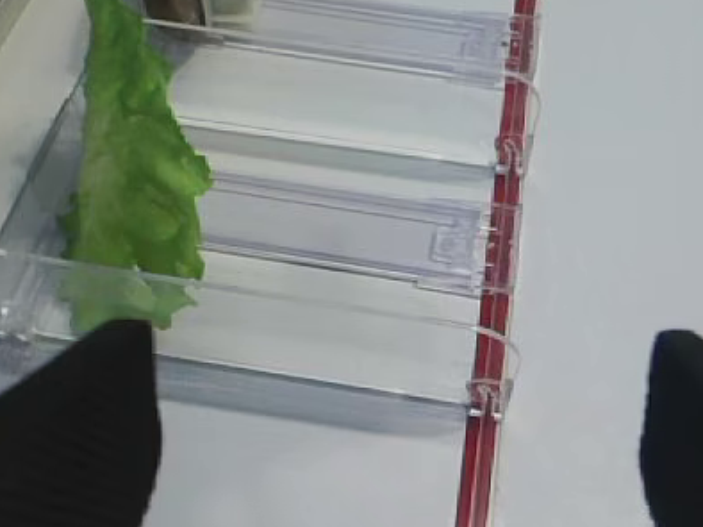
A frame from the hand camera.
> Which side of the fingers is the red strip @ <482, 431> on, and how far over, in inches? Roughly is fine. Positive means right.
+1
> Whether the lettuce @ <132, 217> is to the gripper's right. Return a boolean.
False
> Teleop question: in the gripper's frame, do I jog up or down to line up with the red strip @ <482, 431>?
down
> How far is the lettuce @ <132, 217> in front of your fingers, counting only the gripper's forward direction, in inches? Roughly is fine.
6
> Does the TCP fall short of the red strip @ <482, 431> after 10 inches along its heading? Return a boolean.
False
